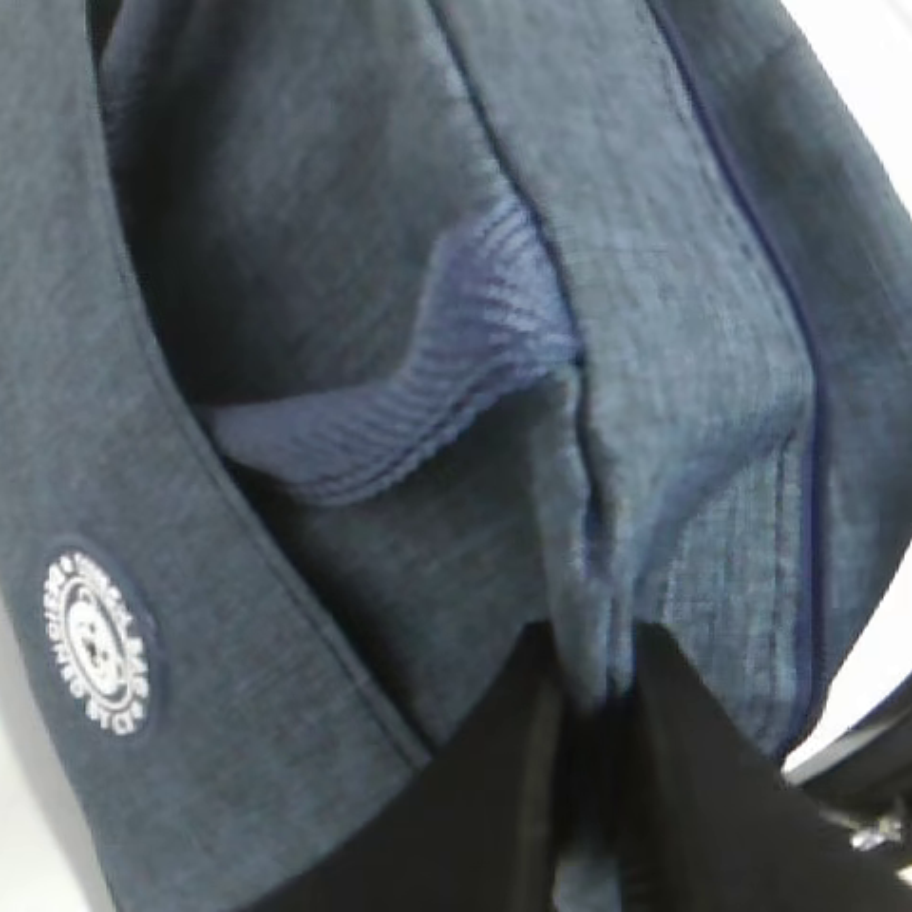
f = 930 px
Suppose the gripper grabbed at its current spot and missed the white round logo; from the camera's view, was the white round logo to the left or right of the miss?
left
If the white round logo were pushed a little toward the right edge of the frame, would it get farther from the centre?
no
